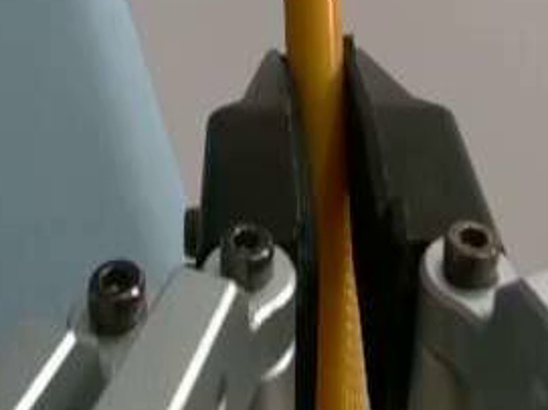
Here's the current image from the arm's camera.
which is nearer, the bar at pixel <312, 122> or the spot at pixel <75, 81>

the bar at pixel <312, 122>

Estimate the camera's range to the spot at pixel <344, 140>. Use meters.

0.122 meters

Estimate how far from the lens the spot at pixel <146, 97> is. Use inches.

26.0 inches

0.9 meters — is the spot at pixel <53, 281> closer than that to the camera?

yes

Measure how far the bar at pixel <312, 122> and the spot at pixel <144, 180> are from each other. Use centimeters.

53.8 centimeters

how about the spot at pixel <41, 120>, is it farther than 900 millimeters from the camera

no

